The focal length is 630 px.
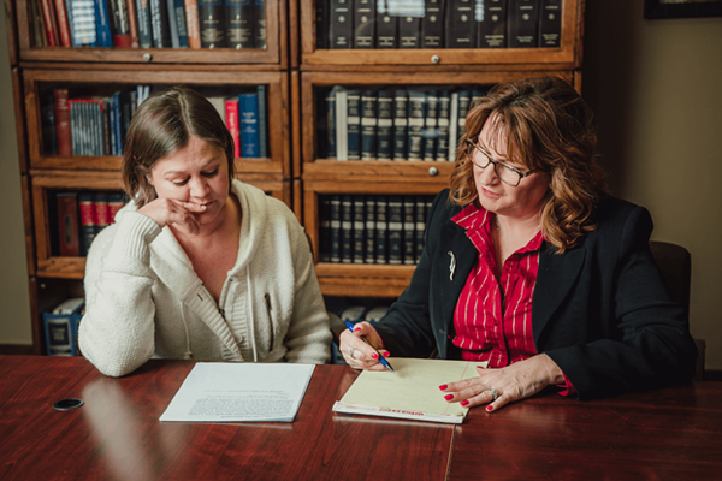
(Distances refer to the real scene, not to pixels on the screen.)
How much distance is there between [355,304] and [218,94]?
1.06 metres

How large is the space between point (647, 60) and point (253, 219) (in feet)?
6.21

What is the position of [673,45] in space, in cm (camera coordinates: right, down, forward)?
(130, -81, 261)

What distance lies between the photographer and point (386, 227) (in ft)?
8.44

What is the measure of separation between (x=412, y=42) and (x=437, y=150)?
423mm

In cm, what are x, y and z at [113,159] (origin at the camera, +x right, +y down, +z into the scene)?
(-100, -33, 255)

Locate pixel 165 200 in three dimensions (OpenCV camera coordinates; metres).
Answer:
(-0.48, -0.10, 1.53)

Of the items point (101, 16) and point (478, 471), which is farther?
point (101, 16)

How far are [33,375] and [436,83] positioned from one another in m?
1.70

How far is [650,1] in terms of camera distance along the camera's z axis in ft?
8.38

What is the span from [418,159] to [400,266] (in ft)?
1.45

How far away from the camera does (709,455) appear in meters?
1.00

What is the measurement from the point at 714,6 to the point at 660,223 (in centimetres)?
90

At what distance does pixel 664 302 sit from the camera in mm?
1314

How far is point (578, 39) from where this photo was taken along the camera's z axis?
227 cm

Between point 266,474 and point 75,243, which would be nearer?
point 266,474

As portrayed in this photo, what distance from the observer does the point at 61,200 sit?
2.65 m

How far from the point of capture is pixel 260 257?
1693 millimetres

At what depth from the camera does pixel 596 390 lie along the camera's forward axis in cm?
117

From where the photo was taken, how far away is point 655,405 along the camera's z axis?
1.16 m

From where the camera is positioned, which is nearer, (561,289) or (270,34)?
(561,289)

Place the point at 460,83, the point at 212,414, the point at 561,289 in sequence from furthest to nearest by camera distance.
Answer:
1. the point at 460,83
2. the point at 561,289
3. the point at 212,414

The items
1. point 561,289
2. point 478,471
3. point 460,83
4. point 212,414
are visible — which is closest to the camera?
point 478,471
